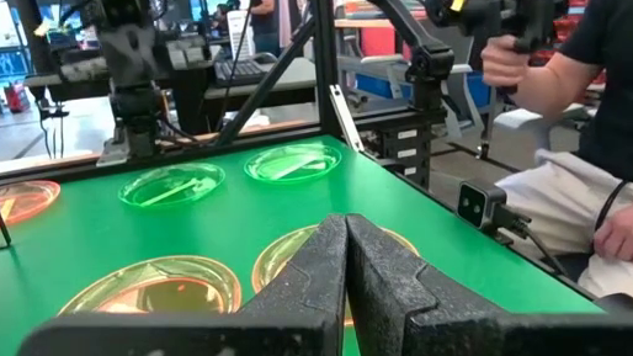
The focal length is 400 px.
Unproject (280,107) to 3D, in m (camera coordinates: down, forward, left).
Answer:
(-0.177, 1.000, 0.092)

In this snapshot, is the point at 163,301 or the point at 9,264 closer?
the point at 163,301

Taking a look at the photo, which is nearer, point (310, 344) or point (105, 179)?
point (310, 344)

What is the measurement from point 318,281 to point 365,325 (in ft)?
0.07

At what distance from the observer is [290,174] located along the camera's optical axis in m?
0.62

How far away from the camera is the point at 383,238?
8.7cm

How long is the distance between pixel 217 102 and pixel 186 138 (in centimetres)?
26.9

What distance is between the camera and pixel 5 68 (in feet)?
13.94

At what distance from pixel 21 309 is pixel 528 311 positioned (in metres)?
0.45

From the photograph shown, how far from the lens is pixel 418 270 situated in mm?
72

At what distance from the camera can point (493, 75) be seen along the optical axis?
0.61 metres

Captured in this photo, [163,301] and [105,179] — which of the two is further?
[105,179]

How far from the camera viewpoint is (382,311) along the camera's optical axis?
7.1cm

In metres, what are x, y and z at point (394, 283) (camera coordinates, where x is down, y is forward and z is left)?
(0.018, 0.067, -0.013)

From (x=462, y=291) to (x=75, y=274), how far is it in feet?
1.50

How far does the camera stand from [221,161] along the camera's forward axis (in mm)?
708

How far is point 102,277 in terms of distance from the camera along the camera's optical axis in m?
0.41

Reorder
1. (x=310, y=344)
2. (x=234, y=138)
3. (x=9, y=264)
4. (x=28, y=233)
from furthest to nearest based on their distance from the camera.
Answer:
(x=234, y=138)
(x=28, y=233)
(x=9, y=264)
(x=310, y=344)

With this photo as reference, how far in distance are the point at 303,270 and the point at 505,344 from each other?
0.138 feet

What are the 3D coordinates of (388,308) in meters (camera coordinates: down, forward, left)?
(0.022, 0.067, -0.012)

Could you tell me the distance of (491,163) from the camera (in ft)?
8.87

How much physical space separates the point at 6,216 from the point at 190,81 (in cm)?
55.4

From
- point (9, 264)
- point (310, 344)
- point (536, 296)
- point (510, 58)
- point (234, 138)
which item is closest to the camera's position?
point (310, 344)
